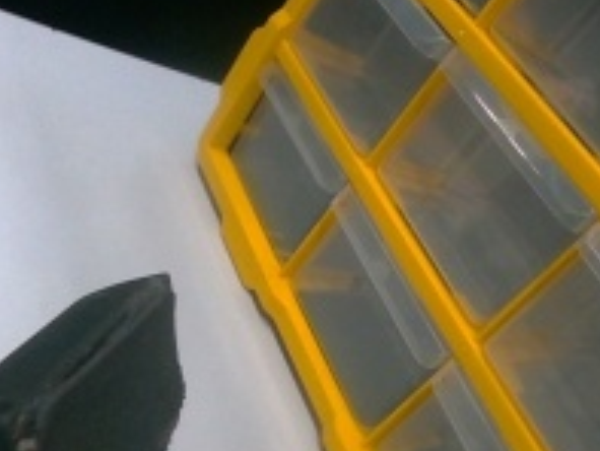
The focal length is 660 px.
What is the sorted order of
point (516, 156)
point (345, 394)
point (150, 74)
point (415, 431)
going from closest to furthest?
point (516, 156) < point (415, 431) < point (345, 394) < point (150, 74)

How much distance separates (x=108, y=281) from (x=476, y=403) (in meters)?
0.21

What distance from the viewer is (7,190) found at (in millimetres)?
388

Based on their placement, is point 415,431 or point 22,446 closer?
point 22,446

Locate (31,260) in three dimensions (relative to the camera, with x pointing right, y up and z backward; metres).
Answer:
(-0.136, -0.019, -0.361)

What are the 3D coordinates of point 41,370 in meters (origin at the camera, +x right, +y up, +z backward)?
(-0.026, -0.015, -0.071)

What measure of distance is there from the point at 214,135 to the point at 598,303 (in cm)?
30.3

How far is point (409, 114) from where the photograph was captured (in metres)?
0.35

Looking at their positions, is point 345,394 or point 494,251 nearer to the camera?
point 494,251

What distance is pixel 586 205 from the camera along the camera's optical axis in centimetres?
26.3

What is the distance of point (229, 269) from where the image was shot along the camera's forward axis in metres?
0.44

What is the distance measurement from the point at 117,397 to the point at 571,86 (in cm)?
26.2

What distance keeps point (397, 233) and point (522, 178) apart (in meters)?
0.07

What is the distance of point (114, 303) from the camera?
0.281ft

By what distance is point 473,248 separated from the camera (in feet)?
1.02

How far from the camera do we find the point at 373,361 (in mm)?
353

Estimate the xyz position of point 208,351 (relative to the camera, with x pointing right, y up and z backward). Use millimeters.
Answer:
(-50, -71, -375)

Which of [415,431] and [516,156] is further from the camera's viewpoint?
[415,431]

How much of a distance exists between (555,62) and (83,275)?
26.3cm

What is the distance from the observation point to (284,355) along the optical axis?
40.4 centimetres

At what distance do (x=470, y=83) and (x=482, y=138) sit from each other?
2.6 centimetres

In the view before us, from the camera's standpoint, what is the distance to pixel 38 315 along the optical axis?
33.8cm

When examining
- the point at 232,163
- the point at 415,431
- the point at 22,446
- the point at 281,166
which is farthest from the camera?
the point at 232,163
